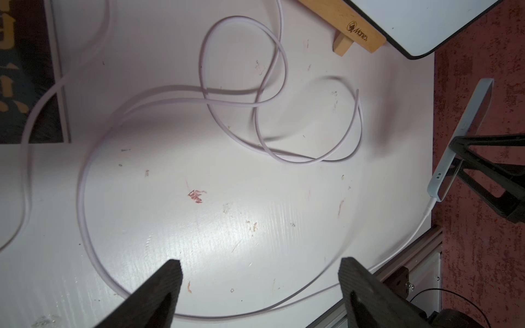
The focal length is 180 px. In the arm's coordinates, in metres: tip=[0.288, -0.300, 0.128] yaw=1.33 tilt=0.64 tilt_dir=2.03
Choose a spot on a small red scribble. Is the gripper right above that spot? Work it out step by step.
Small red scribble: at (196, 196)
Where the gripper would land: (207, 206)
Error right in the image ~ -0.011 m
Error up in the image ~ 0.010 m
Image right, in the arm's axes = (cos(yaw), sin(yaw)) = (cos(1.33), sin(1.33)) = (0.238, 0.971)
Image up, in the arm's axes = (-sin(yaw), cos(yaw)) = (-0.971, 0.238)
Move = error right * image right + error up * image up = -0.011 * (0.238, 0.971) + 0.010 * (-0.971, 0.238) = (-0.012, -0.008) m
Goal = tip + move = (0.288, -0.300) + (-0.012, -0.008) = (0.276, -0.308) m
Length of the move = sqrt((-0.012)**2 + (-0.008)**2) = 0.014 m
Lined up (within 0.02 m)? 0.014 < 0.02, so yes
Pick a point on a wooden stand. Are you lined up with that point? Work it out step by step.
Wooden stand: at (357, 31)
Where the gripper would land: (207, 206)
Error right in the image ~ 0.164 m
Error up in the image ~ 0.183 m
Image right, in the arm's axes = (cos(yaw), sin(yaw)) = (cos(1.33), sin(1.33)) = (0.238, 0.971)
Image up, in the arm's axes = (-sin(yaw), cos(yaw)) = (-0.971, 0.238)
Move = error right * image right + error up * image up = 0.164 * (0.238, 0.971) + 0.183 * (-0.971, 0.238) = (-0.139, 0.203) m
Goal = tip + move = (0.288, -0.300) + (-0.139, 0.203) = (0.149, -0.097) m
Length of the move = sqrt((-0.139)**2 + 0.203**2) = 0.246 m
Lined up (within 0.02 m)? 0.246 >= 0.02, so no
